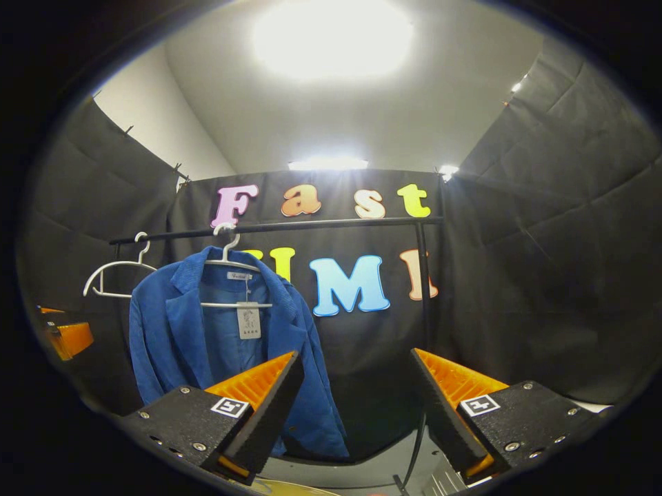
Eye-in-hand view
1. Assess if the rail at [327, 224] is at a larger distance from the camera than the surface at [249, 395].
Yes
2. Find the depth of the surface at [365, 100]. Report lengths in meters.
Roughly 1.716 m from the viewpoint.
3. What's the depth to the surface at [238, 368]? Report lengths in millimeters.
The surface at [238, 368] sits about 404 mm away.
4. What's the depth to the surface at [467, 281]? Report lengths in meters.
That's 0.942 m.
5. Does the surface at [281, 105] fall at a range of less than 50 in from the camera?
No
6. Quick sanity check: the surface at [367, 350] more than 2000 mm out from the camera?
No
